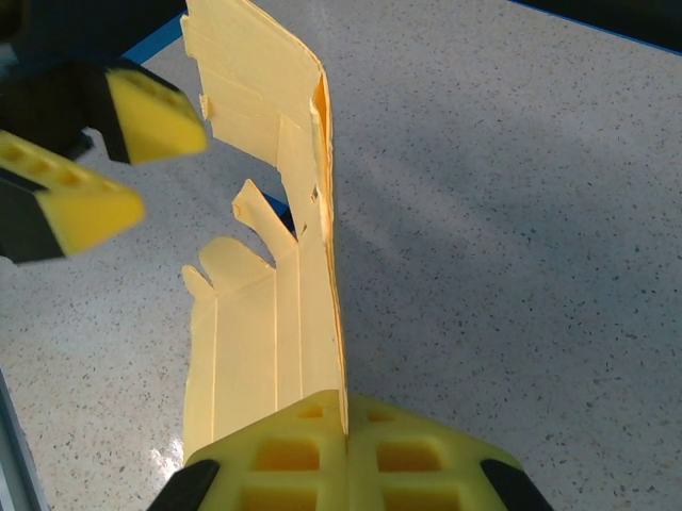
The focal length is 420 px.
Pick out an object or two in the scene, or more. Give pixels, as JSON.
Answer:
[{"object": "card", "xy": [266, 320]}]

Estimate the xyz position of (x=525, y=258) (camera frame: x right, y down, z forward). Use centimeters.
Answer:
(15.3, -0.1, 34.8)

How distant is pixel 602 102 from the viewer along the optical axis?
1.332ft

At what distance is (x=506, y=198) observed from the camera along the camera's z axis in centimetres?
37.9

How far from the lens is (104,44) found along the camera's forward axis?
0.64m

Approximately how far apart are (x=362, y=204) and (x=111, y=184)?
0.26 metres

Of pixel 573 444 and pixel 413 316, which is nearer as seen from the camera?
pixel 573 444

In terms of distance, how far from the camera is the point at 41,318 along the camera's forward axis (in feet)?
1.42

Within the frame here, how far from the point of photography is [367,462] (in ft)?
0.21

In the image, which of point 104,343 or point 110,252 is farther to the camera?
point 110,252

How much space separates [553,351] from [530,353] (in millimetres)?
17

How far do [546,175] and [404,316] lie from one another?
0.19 m

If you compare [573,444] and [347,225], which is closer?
[573,444]

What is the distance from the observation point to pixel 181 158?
1.659ft

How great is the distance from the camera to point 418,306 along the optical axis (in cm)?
34.9

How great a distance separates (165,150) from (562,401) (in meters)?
0.32

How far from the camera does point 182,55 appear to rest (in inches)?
24.25

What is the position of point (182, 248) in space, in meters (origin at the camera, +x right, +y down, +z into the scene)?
(-0.167, -0.012, 0.436)
